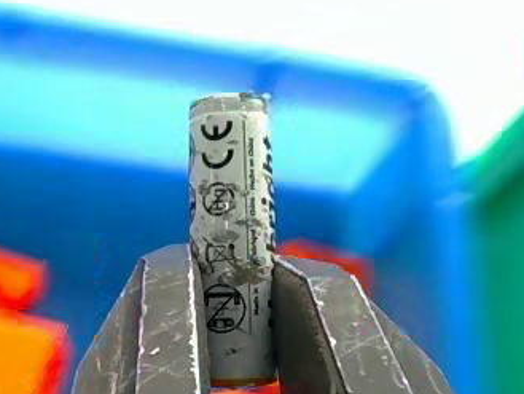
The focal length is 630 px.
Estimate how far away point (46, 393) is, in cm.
18.2
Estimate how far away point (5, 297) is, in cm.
19.7
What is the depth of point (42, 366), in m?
0.176
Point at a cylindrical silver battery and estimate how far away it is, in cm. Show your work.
Location: (233, 243)
Edges: (232, 94), (232, 385)
Size in the image = 385 - 94 = 291 px
Actual size ≈ 4.7 cm
Depth = focal length · actual size / size in the image = 630 · 4.7 / 291 = 10.2 cm
